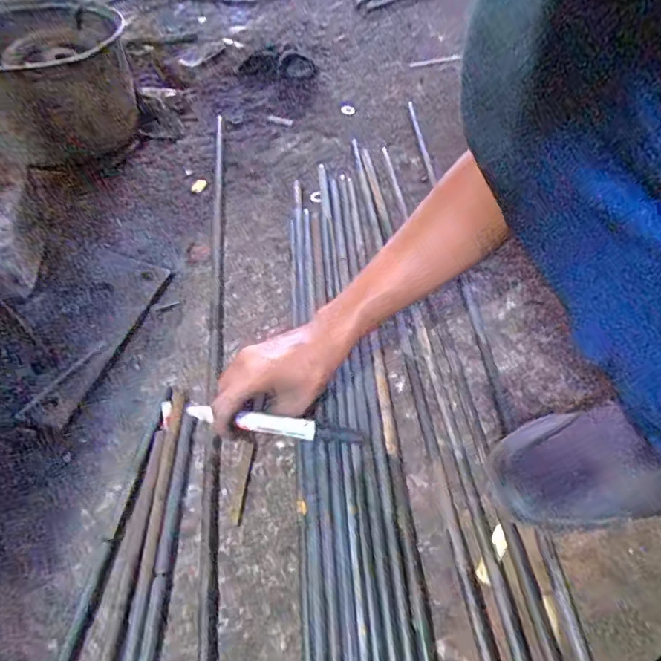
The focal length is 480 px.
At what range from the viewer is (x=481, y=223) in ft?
1.406

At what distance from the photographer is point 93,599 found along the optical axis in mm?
400

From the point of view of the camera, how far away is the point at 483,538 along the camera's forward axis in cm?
41.8

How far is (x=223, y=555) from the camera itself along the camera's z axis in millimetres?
421

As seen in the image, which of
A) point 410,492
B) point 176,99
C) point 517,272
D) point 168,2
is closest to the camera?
point 410,492

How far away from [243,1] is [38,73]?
628 millimetres

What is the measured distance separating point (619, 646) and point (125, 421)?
48.1 cm

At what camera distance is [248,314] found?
22.26 inches

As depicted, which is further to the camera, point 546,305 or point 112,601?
point 546,305

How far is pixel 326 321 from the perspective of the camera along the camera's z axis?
452mm

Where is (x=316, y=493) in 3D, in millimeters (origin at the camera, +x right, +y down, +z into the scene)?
(-13, 143, 425)

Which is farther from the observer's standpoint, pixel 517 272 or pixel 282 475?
pixel 517 272

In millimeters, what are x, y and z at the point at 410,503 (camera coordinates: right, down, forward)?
(72, 157, 437)

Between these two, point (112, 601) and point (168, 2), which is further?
point (168, 2)

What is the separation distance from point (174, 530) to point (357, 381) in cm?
22.0

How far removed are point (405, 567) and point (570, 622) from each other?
13.3 cm

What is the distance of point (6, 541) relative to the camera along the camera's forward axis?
427mm

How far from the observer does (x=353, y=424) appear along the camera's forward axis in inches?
18.30

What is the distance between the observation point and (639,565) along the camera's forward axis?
1.378 feet

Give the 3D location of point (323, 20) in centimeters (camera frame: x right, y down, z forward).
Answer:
(-1.4, -62.1, 96.9)

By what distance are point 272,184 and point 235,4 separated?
62.6 cm

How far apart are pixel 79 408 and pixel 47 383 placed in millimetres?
42

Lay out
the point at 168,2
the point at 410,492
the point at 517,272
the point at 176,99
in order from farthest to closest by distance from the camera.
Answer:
the point at 168,2 > the point at 176,99 > the point at 517,272 > the point at 410,492
